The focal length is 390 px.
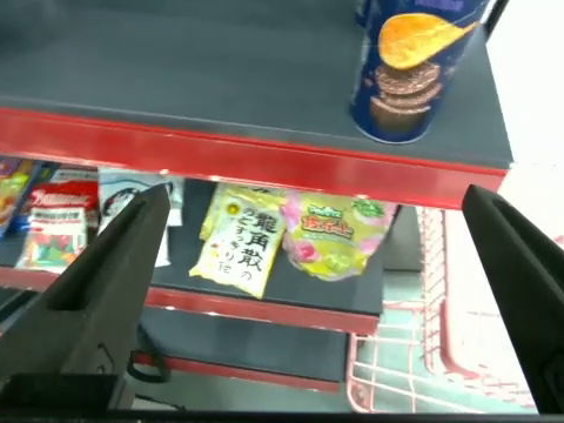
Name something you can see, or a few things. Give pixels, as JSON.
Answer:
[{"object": "red wire basket", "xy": [425, 351]}]

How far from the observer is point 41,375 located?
0.205 ft

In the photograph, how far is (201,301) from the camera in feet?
2.233

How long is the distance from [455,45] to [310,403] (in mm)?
1000

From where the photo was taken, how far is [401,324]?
1102mm

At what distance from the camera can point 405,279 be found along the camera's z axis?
3.914 feet

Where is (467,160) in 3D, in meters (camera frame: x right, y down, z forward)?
(0.140, -0.039, 0.292)

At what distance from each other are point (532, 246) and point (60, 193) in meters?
0.774

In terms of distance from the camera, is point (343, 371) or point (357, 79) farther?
point (343, 371)

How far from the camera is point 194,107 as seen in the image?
0.306m

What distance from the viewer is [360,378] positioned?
95.7cm

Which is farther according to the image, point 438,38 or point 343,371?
point 343,371

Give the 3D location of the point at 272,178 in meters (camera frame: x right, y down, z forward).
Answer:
(-0.008, -0.027, 0.313)

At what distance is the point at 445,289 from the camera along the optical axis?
45.4cm

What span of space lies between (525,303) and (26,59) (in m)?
0.403

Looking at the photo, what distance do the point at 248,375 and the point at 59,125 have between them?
0.859 m

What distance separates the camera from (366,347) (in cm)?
103.2

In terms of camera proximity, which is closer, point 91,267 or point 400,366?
point 91,267
